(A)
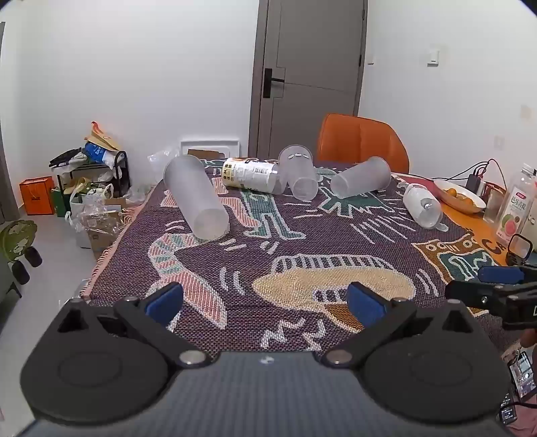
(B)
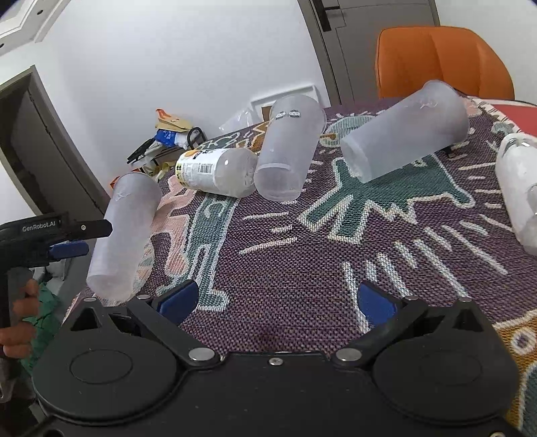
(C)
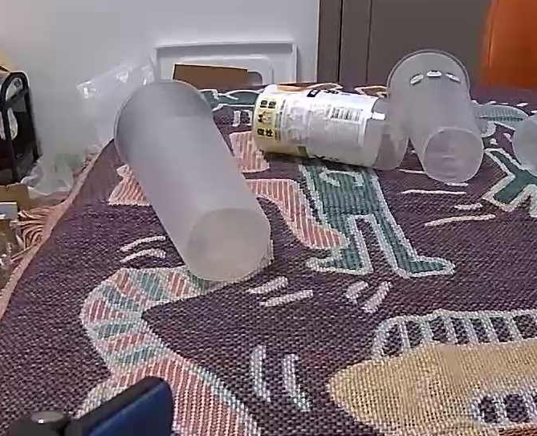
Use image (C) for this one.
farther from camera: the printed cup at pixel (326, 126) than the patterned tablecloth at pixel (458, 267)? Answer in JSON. {"estimate": true}
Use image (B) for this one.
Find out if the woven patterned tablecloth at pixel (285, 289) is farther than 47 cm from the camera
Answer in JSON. {"estimate": false}
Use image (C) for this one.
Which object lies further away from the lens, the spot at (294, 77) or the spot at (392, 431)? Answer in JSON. {"estimate": "spot at (294, 77)"}
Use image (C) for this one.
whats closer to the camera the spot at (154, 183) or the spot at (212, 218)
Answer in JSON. {"estimate": "spot at (212, 218)"}
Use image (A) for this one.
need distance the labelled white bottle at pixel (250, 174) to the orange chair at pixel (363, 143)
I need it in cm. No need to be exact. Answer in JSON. {"estimate_cm": 75}
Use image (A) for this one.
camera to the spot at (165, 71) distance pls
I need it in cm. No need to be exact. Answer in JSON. {"estimate_cm": 146}
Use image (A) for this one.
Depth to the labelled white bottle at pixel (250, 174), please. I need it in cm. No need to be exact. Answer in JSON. {"estimate_cm": 48}
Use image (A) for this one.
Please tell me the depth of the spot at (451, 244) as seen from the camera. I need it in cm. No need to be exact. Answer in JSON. {"estimate_cm": 39}
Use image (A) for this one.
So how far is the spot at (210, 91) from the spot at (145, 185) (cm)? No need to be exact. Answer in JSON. {"estimate_cm": 87}
